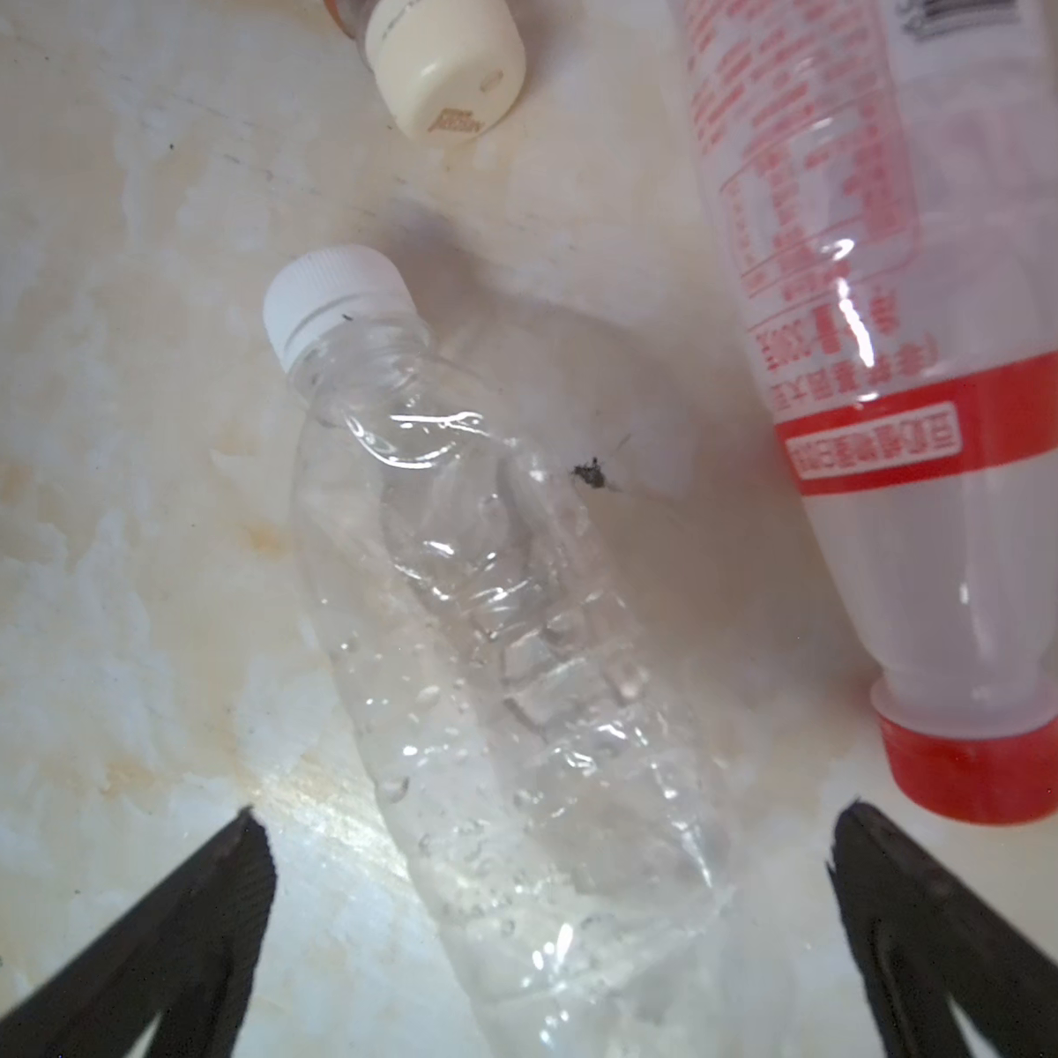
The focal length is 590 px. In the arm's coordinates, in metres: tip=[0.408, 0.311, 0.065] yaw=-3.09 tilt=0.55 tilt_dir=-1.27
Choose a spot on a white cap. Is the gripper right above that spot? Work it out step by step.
White cap: pixel (342, 284)
Where the gripper would land: (575, 740)
Offset right in the image ~ -0.041 m
Offset up in the image ~ 0.092 m
Image right, in the arm's axes = (cos(yaw), sin(yaw)) = (cos(-3.09), sin(-3.09)) = (-0.999, -0.052)
Image up, in the arm's axes = (-sin(yaw), cos(yaw)) = (0.052, -0.999)
Move = offset right * image right + offset up * image up = -0.041 * (-0.999, -0.052) + 0.092 * (0.052, -0.999) = (0.046, -0.090) m
Goal = tip + move = (0.408, 0.311) + (0.046, -0.090) = (0.454, 0.221) m
Length of the move = sqrt(0.046**2 + (-0.090)**2) = 0.101 m
Lined up (within 0.02 m)? 0.101 >= 0.02, so no
